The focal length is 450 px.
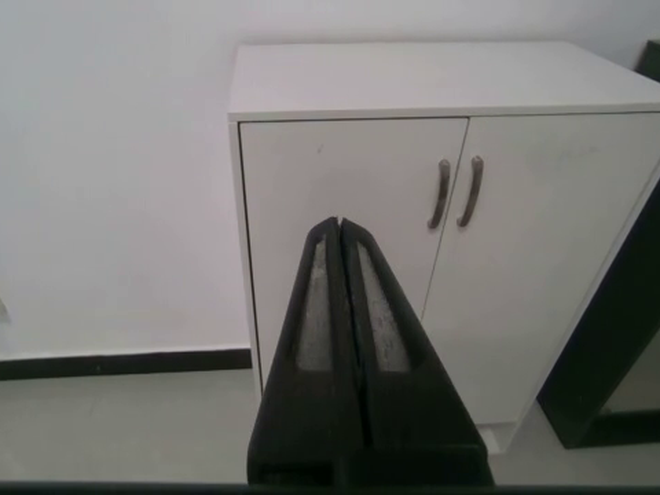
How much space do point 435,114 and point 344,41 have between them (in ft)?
0.987

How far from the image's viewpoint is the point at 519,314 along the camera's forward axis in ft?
2.450

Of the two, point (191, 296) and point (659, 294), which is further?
point (191, 296)

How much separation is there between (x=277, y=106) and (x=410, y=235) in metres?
0.248

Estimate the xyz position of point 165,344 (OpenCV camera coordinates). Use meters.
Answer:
(-0.411, 0.242, 1.097)

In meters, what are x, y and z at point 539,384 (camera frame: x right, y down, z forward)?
(0.395, 0.260, 0.872)

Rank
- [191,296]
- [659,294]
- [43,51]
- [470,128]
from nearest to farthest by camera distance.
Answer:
1. [470,128]
2. [43,51]
3. [659,294]
4. [191,296]

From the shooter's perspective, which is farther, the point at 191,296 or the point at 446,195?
the point at 191,296

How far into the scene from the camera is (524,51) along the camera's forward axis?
715 millimetres

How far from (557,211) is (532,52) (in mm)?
261

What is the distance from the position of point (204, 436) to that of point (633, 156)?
0.987 meters

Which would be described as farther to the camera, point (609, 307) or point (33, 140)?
point (609, 307)

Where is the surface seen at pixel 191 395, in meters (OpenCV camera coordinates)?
(-0.347, 0.370, 1.102)

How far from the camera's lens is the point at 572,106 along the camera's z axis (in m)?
0.530

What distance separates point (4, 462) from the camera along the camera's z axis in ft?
3.155

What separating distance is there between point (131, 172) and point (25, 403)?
0.691 metres

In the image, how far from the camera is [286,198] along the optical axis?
0.544 m

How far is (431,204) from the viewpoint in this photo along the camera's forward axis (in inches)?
23.18

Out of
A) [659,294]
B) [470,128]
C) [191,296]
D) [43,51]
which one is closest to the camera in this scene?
[470,128]

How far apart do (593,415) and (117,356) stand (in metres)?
1.083

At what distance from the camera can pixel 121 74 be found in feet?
2.337

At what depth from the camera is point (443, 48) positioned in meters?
0.713

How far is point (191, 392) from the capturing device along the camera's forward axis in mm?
1105
